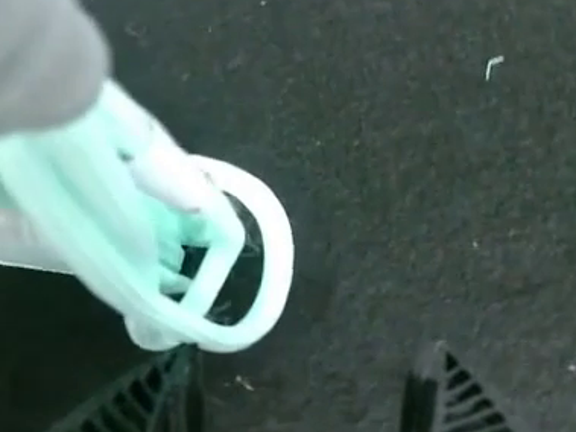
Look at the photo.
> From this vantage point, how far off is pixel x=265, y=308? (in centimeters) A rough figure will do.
The camera sees pixel x=265, y=308 at a depth of 19 centimeters.
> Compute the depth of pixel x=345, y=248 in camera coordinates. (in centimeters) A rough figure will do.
In this image, the depth of pixel x=345, y=248 is roughly 21 centimeters.
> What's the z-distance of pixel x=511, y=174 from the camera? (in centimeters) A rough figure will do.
The distance between the lens and pixel x=511, y=174 is 21 centimeters.
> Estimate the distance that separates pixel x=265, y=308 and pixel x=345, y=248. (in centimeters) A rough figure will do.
The distance separating pixel x=265, y=308 and pixel x=345, y=248 is roughly 3 centimeters.
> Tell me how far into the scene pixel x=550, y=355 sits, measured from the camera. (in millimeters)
Pixel x=550, y=355 is at a depth of 193 millimeters.
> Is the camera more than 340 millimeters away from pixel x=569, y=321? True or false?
false
